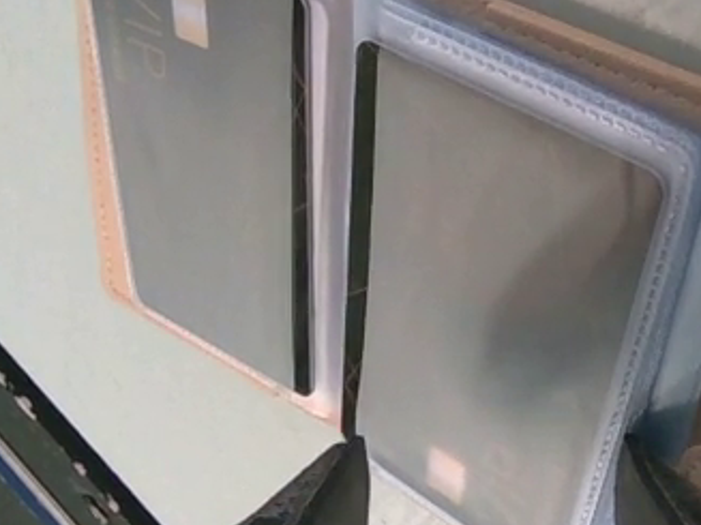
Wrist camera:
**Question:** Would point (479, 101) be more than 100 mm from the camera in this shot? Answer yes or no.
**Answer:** Yes.

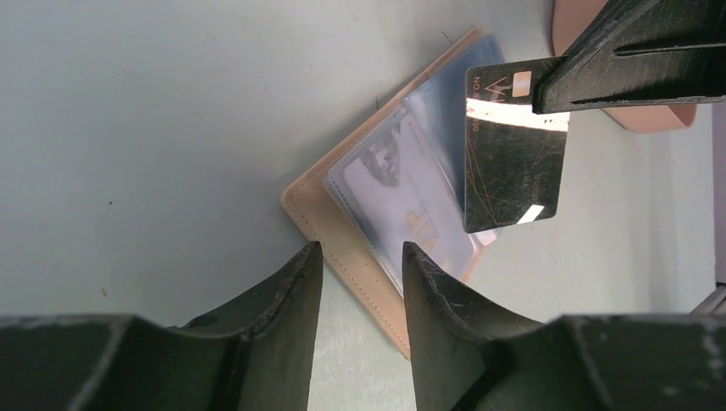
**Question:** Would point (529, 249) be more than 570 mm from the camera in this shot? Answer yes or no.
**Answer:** No.

